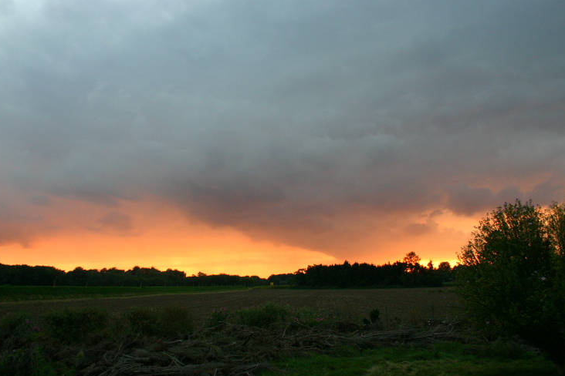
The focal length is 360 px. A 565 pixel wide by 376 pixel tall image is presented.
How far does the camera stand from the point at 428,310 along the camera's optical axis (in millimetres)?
35038

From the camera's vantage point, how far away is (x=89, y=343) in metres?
15.3

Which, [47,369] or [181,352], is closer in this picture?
[47,369]

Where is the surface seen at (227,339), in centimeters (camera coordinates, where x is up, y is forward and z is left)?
(-662, 1558, 240)

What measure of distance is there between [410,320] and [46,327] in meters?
19.7

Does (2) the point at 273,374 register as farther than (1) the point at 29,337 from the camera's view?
No

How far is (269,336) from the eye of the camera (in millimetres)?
16755

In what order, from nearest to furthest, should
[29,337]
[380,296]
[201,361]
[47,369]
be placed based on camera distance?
[47,369] < [201,361] < [29,337] < [380,296]

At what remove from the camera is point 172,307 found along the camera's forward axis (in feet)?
60.2

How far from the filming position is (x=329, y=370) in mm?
12464

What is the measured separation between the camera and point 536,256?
11271mm

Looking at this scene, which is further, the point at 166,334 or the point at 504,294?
the point at 166,334

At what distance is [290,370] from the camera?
12.6m

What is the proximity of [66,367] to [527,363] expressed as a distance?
1595 cm

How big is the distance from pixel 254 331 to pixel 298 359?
3322mm

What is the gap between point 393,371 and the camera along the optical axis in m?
12.0

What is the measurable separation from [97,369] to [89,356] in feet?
6.44

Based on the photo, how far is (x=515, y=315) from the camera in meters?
10.3

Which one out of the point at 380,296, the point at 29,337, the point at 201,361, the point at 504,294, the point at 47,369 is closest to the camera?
the point at 47,369

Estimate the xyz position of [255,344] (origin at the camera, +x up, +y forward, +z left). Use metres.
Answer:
(-6.80, 15.52, 1.19)

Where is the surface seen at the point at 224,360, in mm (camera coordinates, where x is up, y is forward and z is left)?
(-6344, 13068, 2102)

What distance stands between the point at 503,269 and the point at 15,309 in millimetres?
54870

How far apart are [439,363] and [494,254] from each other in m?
4.78
